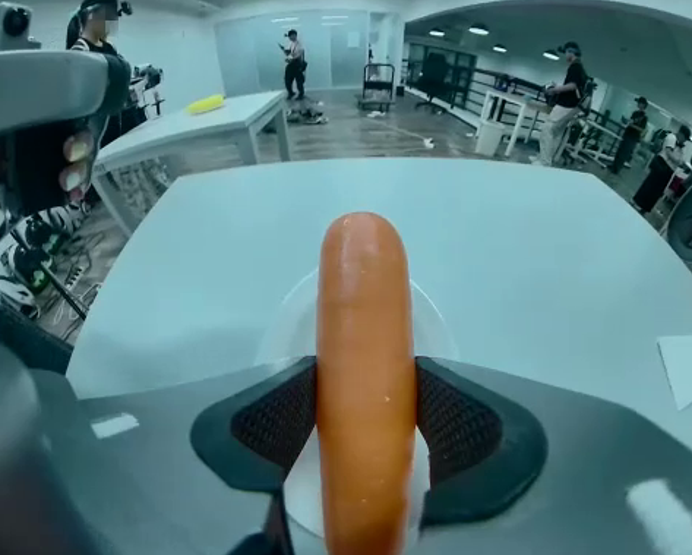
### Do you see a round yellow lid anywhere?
no

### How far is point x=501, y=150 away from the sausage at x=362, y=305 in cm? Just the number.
305.3

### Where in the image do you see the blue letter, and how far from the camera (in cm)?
not in view

